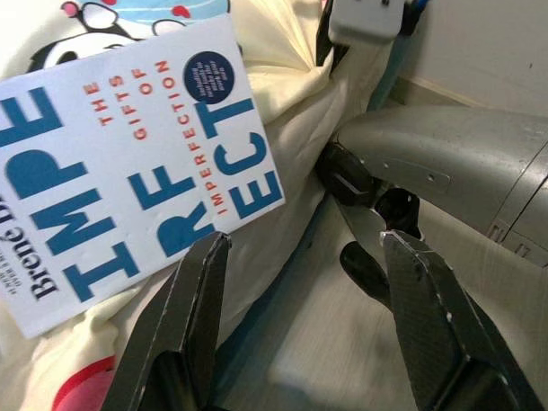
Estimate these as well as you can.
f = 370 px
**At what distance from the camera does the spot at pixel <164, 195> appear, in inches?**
Its depth is about 9.1 in.

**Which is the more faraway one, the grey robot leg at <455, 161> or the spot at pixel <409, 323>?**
I think the grey robot leg at <455, 161>.

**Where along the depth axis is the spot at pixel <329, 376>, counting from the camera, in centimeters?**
The spot at pixel <329, 376> sits about 63.5 cm away.

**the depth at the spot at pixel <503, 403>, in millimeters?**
It's roughly 63 mm from the lens.

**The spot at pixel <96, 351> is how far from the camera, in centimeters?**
Maybe 21.6 cm.

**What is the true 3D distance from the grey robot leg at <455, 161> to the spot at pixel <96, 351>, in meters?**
~0.276 m

